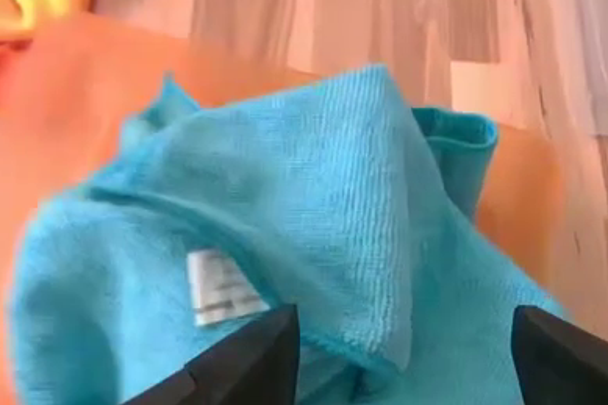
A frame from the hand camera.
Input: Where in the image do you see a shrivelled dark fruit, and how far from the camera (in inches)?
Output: Not in the image.
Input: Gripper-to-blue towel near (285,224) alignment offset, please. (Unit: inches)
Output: left: 1.4; up: 0.2
